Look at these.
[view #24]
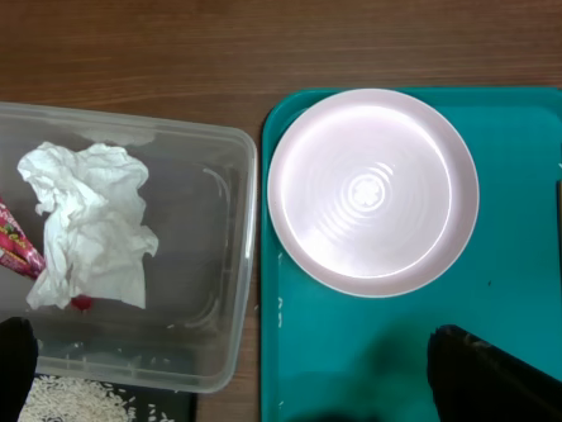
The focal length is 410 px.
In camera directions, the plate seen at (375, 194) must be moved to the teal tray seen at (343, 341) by 3.2 centimeters to the left, 13.4 centimeters down and 1.1 centimeters back.
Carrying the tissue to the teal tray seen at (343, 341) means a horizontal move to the right in the frame.
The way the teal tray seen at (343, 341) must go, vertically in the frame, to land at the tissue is up.
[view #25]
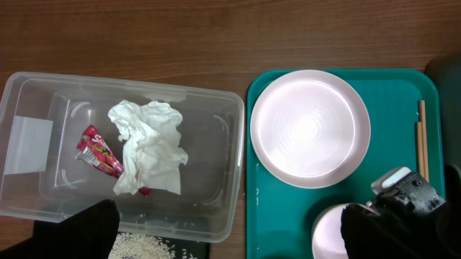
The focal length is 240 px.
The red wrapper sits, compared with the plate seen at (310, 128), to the left in the photo.
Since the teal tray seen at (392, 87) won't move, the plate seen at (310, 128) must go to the right in the image to meet it.
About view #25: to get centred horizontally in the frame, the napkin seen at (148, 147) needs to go right.
